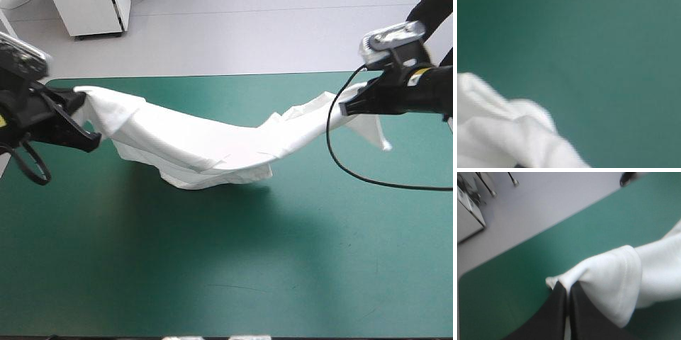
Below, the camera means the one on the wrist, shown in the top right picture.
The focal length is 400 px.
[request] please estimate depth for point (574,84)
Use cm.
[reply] Roughly 50.0 cm from the viewpoint.
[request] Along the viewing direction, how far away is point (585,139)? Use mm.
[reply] Roughly 474 mm from the viewpoint.
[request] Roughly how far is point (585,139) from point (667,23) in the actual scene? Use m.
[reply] Straight line: 0.199 m.
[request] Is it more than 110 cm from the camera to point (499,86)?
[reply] no
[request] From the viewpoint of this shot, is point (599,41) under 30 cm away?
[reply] no
